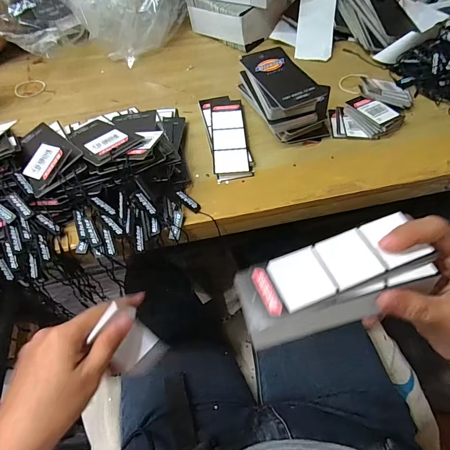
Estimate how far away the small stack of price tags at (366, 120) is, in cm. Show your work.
Opposite edges: (328, 116), (404, 118)
Physical span ~ 8.5 cm
Span in the image = sqrt((404 - 328)**2 + (118 - 116)**2) = 76 px
Focal length ~ 340 px
Depth = focal length * physical span / span in the image = 340 * 8.5 / 76 = 38.0 cm
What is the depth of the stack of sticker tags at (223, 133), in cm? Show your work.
Opposite edges: (219, 97), (235, 179)
Physical span ~ 9.4 cm
Span in the image = sqrt((235 - 219)**2 + (179 - 97)**2) = 84 px
Depth = focal length * physical span / span in the image = 340 * 9.4 / 84 = 38.0 cm
